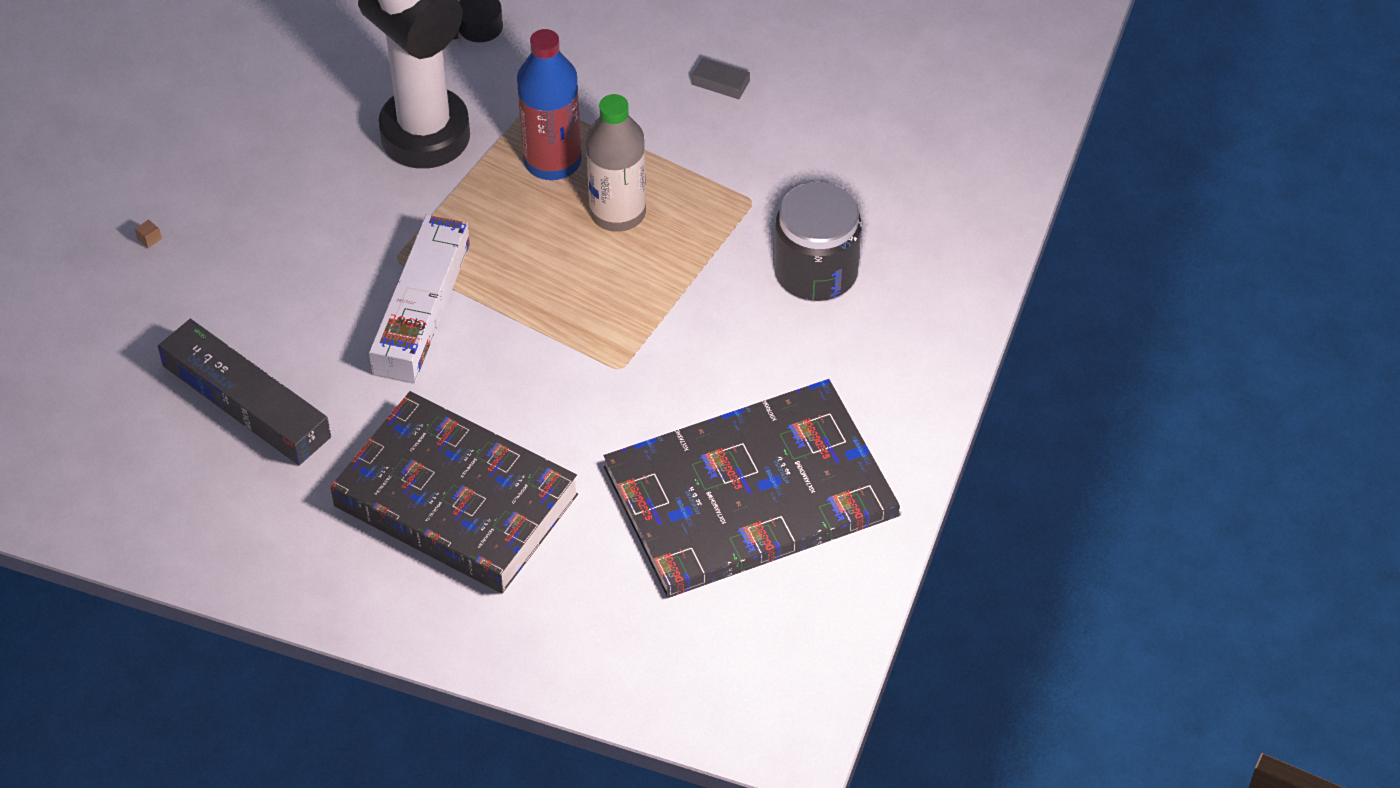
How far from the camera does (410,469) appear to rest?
2690mm

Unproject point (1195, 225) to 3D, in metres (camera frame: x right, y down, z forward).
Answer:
(0.679, -0.231, 3.762)

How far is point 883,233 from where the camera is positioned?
2914 millimetres

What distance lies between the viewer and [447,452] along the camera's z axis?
2.702 metres

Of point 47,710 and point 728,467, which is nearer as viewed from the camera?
point 728,467

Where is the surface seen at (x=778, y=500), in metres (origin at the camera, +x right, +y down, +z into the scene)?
(0.077, 0.104, 2.684)

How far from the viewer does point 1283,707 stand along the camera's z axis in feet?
10.853

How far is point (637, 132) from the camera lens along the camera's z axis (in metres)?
2.829

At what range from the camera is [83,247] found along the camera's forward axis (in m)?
2.904

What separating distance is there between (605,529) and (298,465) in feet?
1.038

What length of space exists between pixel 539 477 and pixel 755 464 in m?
0.213

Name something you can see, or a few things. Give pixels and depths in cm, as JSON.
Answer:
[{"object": "block", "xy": [720, 78], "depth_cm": 302.7}]

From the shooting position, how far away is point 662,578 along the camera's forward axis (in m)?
2.644

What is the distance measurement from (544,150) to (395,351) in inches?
11.73

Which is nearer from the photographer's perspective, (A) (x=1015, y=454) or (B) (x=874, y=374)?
(B) (x=874, y=374)

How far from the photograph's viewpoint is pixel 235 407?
9.012ft

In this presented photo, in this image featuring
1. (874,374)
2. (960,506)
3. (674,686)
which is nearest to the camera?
(674,686)

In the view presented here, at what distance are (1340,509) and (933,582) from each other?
0.533 metres
